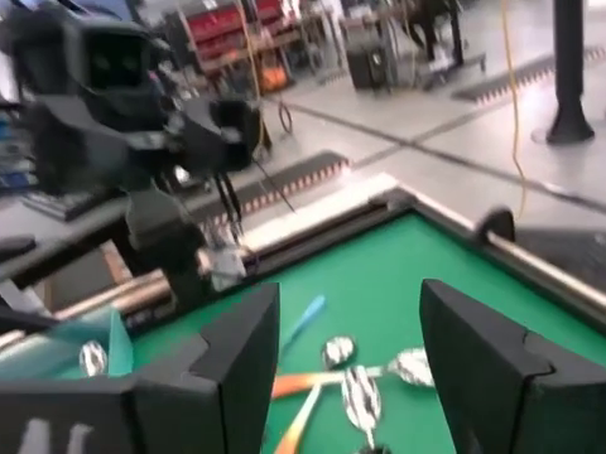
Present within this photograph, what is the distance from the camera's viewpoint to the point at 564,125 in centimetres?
248.6

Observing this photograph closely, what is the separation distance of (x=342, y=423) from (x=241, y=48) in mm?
5270

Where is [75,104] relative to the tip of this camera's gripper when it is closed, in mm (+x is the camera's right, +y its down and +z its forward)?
(-155, -97, 149)

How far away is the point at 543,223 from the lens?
1.90 metres

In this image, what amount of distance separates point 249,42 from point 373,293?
508.7 centimetres

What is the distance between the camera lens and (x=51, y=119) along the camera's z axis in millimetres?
243

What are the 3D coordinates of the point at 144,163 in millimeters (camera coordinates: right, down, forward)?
(-104, -42, 270)

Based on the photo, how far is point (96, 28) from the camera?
0.919 feet

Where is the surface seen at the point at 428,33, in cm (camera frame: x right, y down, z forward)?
(137.0, -211.1, 443.1)

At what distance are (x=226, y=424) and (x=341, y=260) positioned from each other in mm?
553

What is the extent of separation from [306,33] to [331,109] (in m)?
1.24

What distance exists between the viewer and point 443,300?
9.0 centimetres

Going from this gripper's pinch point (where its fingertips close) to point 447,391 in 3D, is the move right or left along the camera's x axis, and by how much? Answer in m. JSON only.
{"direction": "right", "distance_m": 0.019}

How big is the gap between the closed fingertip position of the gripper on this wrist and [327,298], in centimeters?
44.3

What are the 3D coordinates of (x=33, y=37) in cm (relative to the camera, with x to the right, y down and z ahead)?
(-20.2, -14.3, 30.7)

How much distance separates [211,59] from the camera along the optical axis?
16.180ft

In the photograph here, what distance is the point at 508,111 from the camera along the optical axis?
3.23 metres

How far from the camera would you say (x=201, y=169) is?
1.006 feet

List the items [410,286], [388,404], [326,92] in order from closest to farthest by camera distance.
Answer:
[388,404]
[410,286]
[326,92]

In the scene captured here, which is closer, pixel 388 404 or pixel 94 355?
pixel 388 404

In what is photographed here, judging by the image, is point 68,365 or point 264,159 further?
point 264,159

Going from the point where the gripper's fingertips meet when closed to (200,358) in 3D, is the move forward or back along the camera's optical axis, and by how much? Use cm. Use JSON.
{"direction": "back", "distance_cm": 4.6}

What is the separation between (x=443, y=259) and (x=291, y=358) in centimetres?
24.1

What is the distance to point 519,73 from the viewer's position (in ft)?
12.78

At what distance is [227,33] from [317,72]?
135.6cm

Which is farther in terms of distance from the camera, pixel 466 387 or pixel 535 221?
pixel 535 221

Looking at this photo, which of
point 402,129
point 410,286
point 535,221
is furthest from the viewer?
point 402,129
